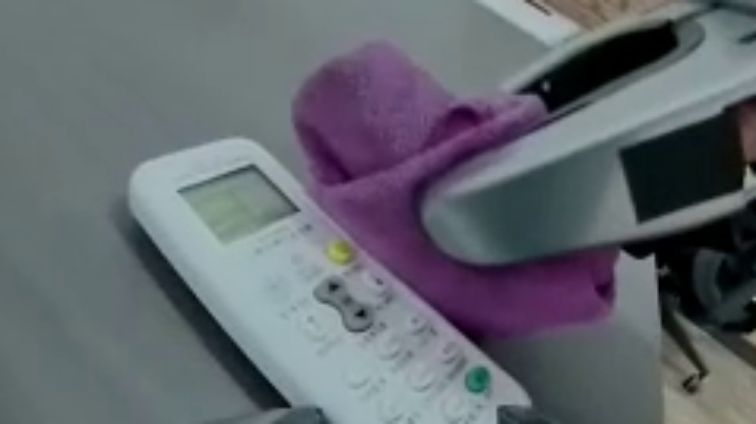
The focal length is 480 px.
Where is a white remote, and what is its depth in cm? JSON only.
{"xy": [409, 400], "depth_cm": 11.1}
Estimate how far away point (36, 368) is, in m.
0.090
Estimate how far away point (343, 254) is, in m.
0.134
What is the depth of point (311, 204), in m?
0.143
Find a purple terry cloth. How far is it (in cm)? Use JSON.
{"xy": [381, 131], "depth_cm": 12.2}
